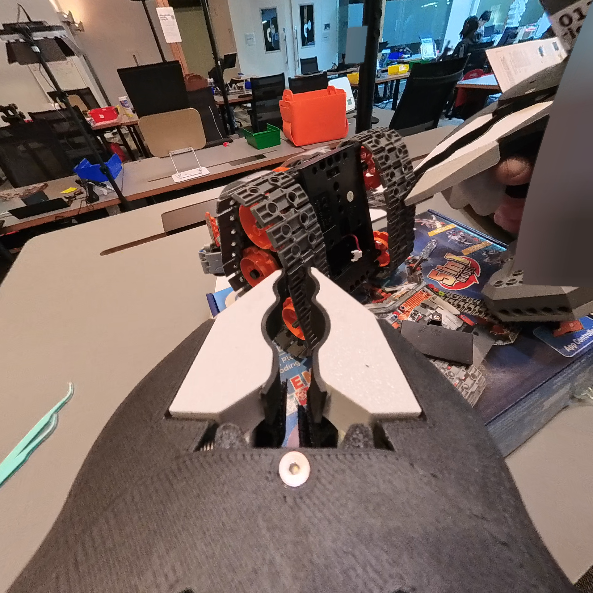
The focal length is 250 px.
The orange bin seen at [314, 115] — depth in centimetres? 170.3 centimeters
Which lies at a shorter distance from the camera: the point at [12, 10] or the black cover plate seen at [436, 340]? The black cover plate seen at [436, 340]
How far does the camera sit from the blue printed box seen at [500, 369] in centimetres? 18.1 centimeters
Length of the straight line joining the blue printed box seen at [500, 369] and the point at [430, 174] in centimetres? 15.3 centimeters
From the camera, how far is the toy tracked vehicle seen at [334, 205] in centimetres? 17.6 centimeters
Please tell me the depth of the point at [170, 384] as seen from the camera. (in centimetres) 7.0 centimeters
